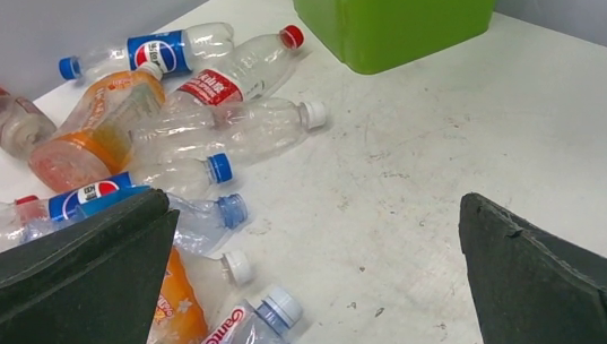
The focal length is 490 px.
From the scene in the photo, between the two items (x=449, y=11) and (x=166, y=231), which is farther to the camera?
(x=449, y=11)

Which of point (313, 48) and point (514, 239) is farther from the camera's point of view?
point (313, 48)

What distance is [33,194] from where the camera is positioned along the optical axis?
55.6cm

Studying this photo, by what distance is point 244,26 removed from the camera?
0.751m

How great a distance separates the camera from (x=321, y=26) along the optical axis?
0.680m

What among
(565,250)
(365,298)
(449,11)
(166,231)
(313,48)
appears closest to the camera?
(565,250)

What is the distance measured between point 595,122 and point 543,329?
0.559m

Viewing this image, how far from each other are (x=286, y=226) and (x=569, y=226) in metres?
0.277

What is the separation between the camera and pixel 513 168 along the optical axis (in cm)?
51.9

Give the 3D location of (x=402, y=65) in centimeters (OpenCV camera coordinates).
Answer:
(13.6, -14.6, 65.4)

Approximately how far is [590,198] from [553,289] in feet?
1.547

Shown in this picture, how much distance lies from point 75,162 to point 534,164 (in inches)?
18.87

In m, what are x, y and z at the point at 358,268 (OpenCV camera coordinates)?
(0.052, 0.089, 0.459)

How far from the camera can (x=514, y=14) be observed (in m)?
0.769

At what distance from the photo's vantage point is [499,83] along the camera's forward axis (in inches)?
24.13

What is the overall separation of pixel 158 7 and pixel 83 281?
29.29 inches

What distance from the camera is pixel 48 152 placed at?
0.502 metres

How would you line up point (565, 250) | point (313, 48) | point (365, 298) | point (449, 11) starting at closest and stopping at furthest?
point (565, 250)
point (365, 298)
point (449, 11)
point (313, 48)

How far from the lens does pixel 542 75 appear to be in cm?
61.7

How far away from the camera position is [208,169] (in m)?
0.517

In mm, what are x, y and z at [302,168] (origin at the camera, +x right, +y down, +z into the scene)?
(0, -5, 548)

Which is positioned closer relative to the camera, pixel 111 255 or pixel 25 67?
pixel 111 255

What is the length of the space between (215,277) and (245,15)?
18.83 inches
